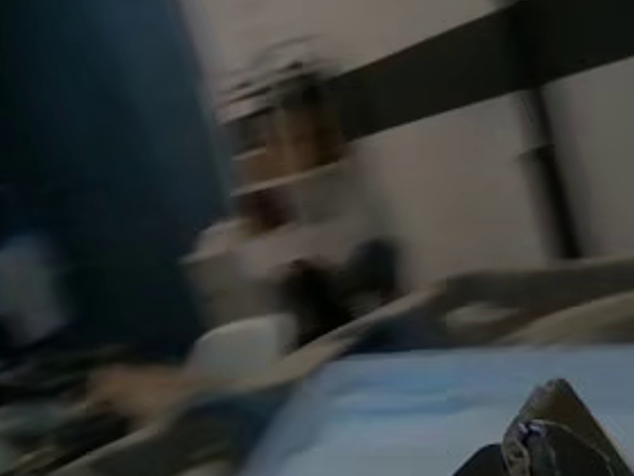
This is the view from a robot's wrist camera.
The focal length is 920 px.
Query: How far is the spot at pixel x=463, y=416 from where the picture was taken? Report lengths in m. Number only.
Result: 0.335
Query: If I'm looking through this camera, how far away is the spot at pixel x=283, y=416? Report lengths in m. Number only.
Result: 0.373
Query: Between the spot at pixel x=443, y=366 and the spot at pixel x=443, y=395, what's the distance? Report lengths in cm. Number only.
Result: 3.0
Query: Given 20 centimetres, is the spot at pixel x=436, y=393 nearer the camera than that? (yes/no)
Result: No.
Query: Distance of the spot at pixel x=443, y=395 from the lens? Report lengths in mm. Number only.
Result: 355
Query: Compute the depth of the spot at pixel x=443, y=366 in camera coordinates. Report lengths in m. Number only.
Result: 0.384
